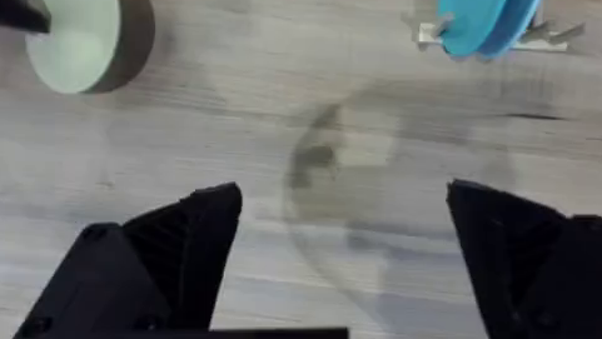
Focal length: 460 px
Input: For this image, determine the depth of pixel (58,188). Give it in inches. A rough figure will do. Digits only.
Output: 17
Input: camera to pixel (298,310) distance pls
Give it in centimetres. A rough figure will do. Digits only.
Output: 43
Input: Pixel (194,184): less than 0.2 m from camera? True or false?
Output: false
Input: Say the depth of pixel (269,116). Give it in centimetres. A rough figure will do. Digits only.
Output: 41
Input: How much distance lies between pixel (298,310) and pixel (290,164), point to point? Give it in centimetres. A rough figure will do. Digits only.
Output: 14
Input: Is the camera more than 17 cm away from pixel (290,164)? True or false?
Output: true
